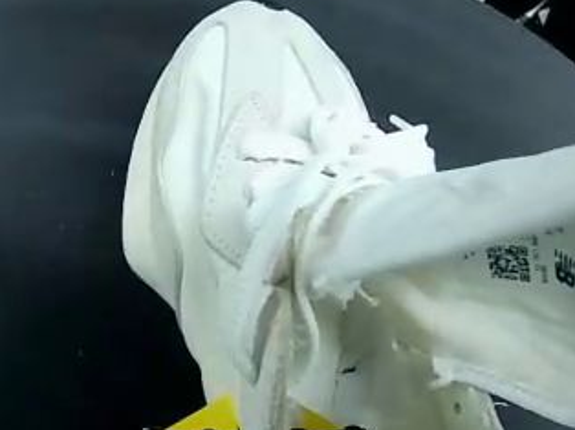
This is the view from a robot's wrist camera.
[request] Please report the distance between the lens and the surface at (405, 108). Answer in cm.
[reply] 29.6 cm
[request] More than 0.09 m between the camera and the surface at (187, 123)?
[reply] yes
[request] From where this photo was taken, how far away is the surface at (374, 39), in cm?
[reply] 32.3 cm
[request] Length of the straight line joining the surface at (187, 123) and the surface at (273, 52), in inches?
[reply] 1.6 in
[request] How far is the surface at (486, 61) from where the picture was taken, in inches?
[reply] 14.1 in
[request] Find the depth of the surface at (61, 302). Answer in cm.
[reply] 19.0 cm
